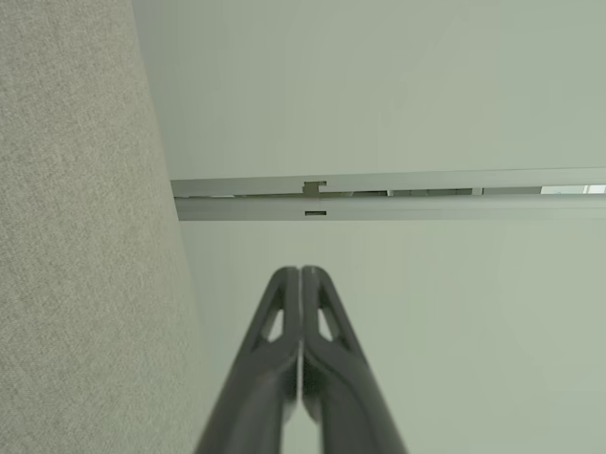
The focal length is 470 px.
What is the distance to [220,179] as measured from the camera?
736 mm

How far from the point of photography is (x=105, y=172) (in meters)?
0.301

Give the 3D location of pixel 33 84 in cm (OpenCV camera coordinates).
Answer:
(-13.5, -7.2, 23.1)

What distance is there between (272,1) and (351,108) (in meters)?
0.175

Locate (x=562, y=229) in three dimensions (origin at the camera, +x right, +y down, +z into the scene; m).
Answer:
(0.402, 0.004, 0.726)

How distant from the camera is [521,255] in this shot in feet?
2.450

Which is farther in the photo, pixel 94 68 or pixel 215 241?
pixel 215 241

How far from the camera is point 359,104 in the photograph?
0.670 metres

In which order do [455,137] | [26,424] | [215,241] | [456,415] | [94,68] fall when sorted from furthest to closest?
[456,415], [215,241], [455,137], [94,68], [26,424]

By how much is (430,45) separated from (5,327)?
60.2 cm

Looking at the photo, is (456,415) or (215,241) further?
(456,415)

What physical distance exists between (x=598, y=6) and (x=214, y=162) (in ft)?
1.819

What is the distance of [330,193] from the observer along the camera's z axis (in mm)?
745

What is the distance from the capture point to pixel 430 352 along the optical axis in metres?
0.838

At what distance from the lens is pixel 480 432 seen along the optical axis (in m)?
0.921

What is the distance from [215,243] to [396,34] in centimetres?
42.3

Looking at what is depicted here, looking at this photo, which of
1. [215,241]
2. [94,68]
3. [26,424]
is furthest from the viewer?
[215,241]

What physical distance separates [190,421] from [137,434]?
0.121 metres

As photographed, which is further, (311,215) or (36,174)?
(311,215)

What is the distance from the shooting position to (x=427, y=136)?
2.250 ft

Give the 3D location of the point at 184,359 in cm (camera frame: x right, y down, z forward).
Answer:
(-11.2, 12.6, 43.2)

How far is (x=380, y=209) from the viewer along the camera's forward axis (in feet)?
2.397

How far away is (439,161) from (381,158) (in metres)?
0.086
